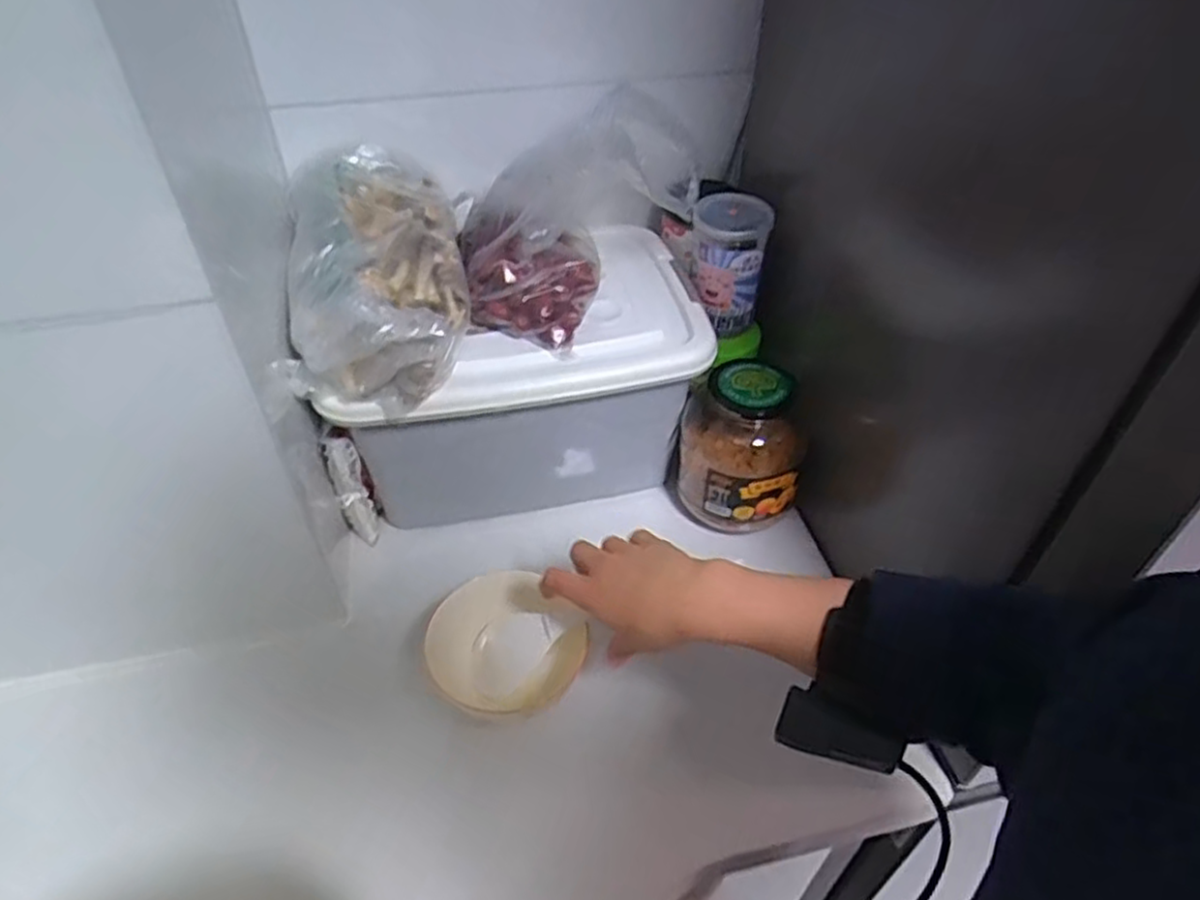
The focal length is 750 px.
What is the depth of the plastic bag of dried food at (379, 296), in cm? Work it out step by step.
Edges: (387, 151), (389, 414)
Physical span ~ 23.4 cm
Span in pixels = sqrt((389 - 387)**2 + (414 - 151)**2) = 263 px
Distance from the camera = focal length * physical span / span in pixels = 750 * 23.4 / 263 = 66.7 cm
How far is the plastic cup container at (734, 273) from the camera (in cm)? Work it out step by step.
Edges: (749, 194), (719, 338)
Physical span ~ 15.4 cm
Span in pixels = sqrt((749 - 719)**2 + (338 - 194)**2) = 147 px
Distance from the camera = focal length * physical span / span in pixels = 750 * 15.4 / 147 = 78.6 cm
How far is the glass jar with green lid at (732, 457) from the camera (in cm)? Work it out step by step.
Edges: (740, 359), (740, 533)
Physical span ~ 17.7 cm
Span in pixels = 533 - 359 = 174 px
Distance from the camera = focal length * physical span / span in pixels = 750 * 17.7 / 174 = 76.3 cm
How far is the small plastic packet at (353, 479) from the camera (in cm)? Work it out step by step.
Edges: (329, 426), (373, 546)
Physical span ~ 12.6 cm
Span in pixels = sqrt((373 - 329)**2 + (546 - 426)**2) = 128 px
Distance from the camera = focal length * physical span / span in pixels = 750 * 12.6 / 128 = 73.8 cm
